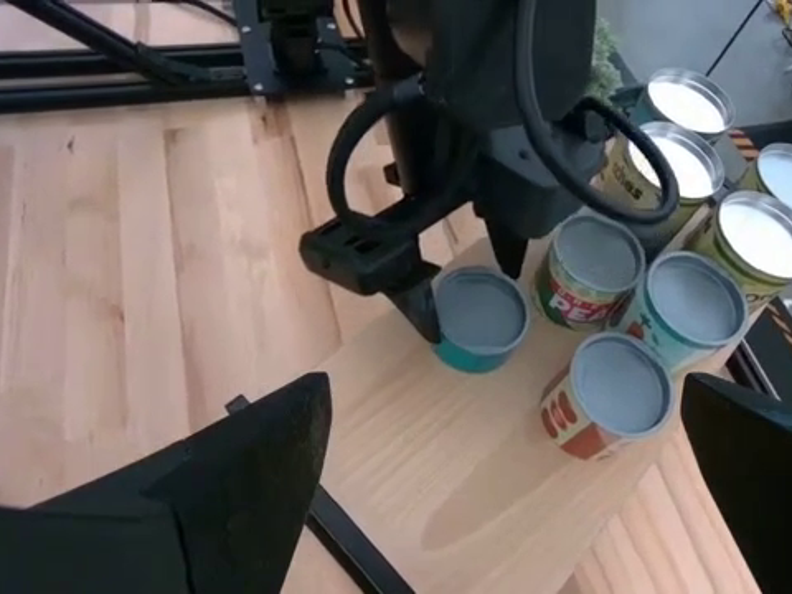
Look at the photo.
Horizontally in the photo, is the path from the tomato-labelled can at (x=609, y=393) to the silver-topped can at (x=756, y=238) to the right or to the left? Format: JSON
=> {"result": "right"}
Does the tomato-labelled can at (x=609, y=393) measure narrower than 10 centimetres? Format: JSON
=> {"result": true}
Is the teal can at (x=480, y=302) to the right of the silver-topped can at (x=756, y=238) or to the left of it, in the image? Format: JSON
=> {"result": "left"}
